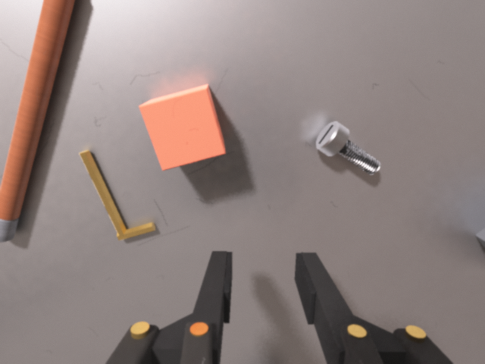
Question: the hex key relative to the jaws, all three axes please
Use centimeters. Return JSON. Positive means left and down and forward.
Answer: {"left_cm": 7.3, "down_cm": -1.9, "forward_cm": 2.6}

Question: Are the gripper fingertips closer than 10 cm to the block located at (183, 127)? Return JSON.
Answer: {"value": true}

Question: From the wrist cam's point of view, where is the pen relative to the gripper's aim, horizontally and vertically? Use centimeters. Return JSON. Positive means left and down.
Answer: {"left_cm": 9.5, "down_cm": -6.3}

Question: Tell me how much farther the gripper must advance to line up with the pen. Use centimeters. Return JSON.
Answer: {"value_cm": 1.4}

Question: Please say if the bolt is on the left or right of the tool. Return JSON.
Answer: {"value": "right"}

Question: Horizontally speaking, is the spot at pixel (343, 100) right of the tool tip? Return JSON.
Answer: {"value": true}

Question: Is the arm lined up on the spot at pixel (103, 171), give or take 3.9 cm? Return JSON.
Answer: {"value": false}

